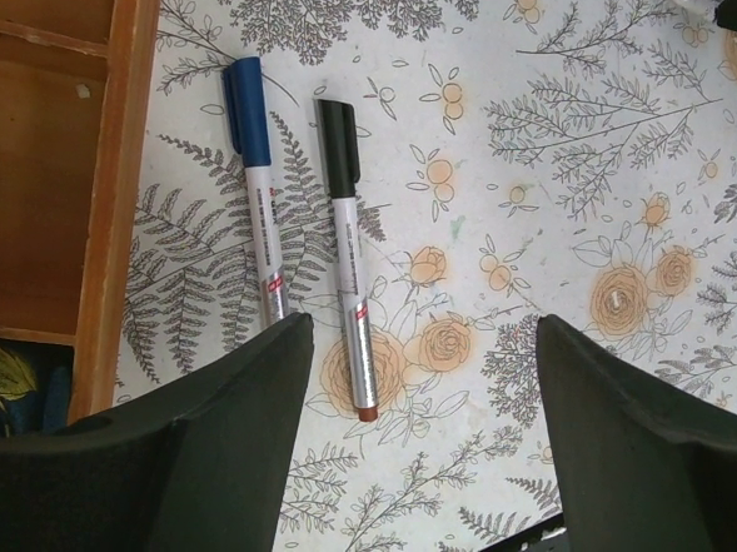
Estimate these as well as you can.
With pixel x growing to the right, is the gripper's x-coordinate smaller or larger than the blue-capped white marker pen seen at <259, 189>'s in the camera image? Answer: Larger.
Should a stitched panorama frame go on the left or right edge to reveal more space on the side of the gripper opposite the blue-capped white marker pen seen at <259, 189>? Answer: Right.
